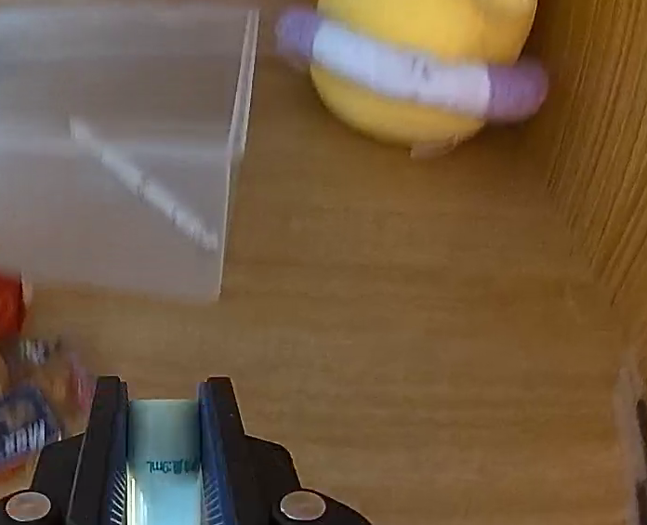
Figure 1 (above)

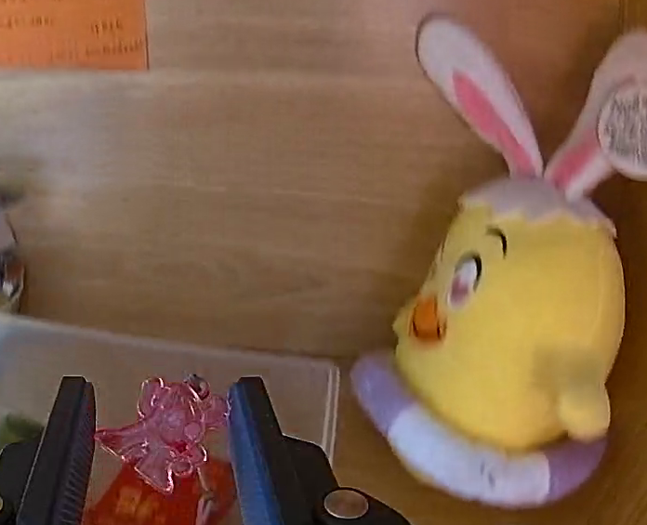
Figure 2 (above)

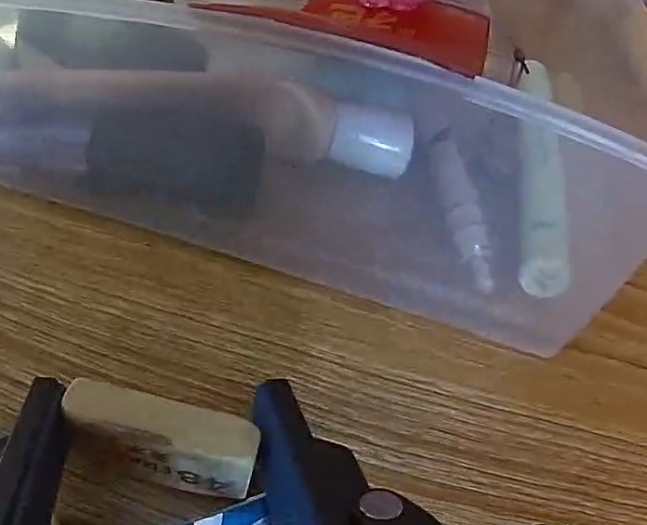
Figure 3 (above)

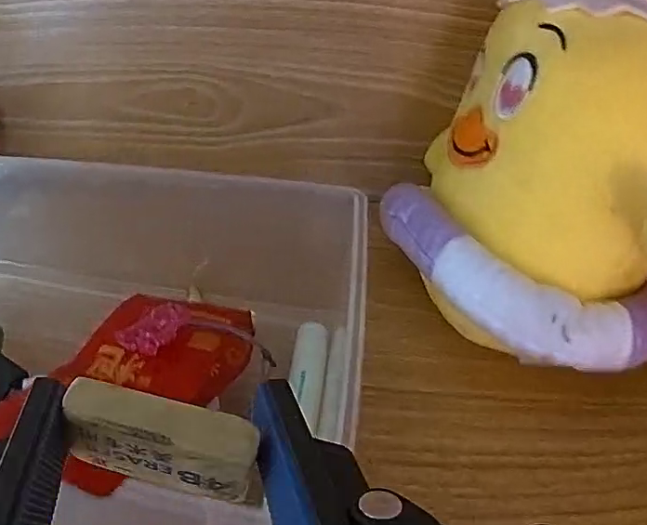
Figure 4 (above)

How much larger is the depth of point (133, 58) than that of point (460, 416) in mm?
73 millimeters
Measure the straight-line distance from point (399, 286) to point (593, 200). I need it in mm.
139 millimeters
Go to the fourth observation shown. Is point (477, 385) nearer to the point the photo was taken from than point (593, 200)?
Nope
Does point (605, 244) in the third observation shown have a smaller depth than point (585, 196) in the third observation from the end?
Yep
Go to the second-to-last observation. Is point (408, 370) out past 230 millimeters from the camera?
Nope
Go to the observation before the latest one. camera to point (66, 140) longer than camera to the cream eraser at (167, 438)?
Yep
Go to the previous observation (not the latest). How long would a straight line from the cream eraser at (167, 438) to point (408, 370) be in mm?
68 millimeters
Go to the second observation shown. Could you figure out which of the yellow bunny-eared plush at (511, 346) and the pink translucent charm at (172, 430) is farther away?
The yellow bunny-eared plush
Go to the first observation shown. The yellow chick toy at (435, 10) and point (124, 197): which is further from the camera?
The yellow chick toy at (435, 10)
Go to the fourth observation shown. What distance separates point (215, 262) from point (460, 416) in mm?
143 millimeters
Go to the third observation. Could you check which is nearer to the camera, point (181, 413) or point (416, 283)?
Point (181, 413)
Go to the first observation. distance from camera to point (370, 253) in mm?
269 millimeters
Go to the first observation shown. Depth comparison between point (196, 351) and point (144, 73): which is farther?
Point (144, 73)
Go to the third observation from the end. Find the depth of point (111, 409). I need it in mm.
343 millimeters
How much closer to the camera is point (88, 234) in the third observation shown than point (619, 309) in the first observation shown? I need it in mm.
100 millimeters
